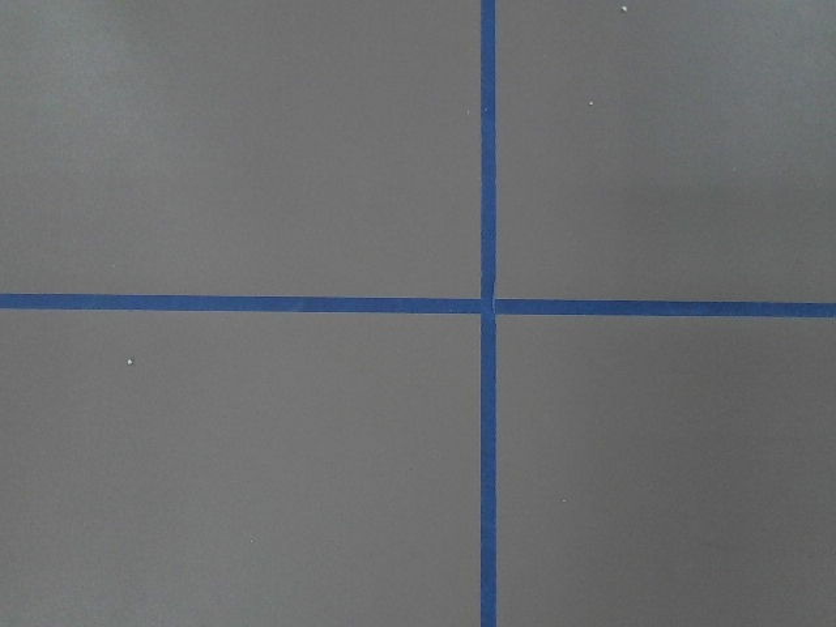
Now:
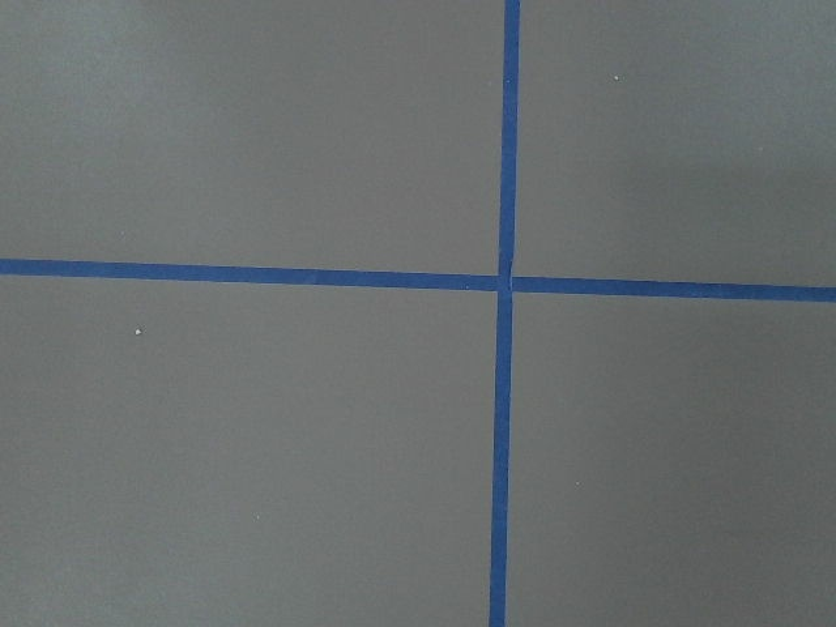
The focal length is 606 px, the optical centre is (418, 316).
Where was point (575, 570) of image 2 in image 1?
[563, 586]
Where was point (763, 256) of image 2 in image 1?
[740, 274]
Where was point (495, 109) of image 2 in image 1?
[475, 136]
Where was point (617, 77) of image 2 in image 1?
[592, 102]
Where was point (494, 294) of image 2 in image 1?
[477, 317]
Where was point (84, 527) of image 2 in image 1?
[80, 555]
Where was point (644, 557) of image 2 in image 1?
[631, 572]
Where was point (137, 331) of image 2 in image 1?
[129, 361]
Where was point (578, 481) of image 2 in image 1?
[564, 499]
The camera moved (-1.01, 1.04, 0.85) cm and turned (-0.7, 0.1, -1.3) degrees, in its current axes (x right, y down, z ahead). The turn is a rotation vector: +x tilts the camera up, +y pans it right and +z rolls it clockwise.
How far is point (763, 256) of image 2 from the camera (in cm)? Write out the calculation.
Same point in image 1: (740, 274)
Lens distortion: small
With the camera's turn undone = (740, 274) rotated by (0.7, -0.1, 1.3) degrees = (740, 274)
Disparity in x = 740 - 763 = -23 px
Pixels from centre = 740 - 418 = 322 px
Depth = (focal length · move right - pixels from centre · move ahead) / disparity = (606 · (-1.01) - 322 · 0.85) / (-23) = (-612.06 - 273.7) / (-23) = -885.76 / (-23) = 38.5 cm
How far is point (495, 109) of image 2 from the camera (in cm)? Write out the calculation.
Same point in image 1: (475, 136)
Lens distortion: small
With the camera's turn undone = (475, 136) rotated by (0.7, -0.1, 1.3) degrees = (478, 129)
Disparity in y = 129 - 109 = 20 px
Pixels from centre = 129 - 316 = -187 px
Depth = (focal length · move down - pixels from centre · move ahead) / disparity = (606 · 1.04 - (-187) · 0.85) / 20 = (630.24 - (-158.95)) / 20 = 789.19 / 20 = 39.5 cm
